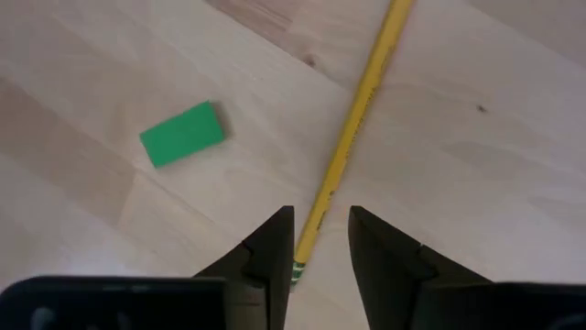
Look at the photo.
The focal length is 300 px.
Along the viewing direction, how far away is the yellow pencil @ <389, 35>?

~11.4 cm.

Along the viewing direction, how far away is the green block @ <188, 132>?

~14.5 cm.

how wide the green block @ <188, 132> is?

~1.9 cm.

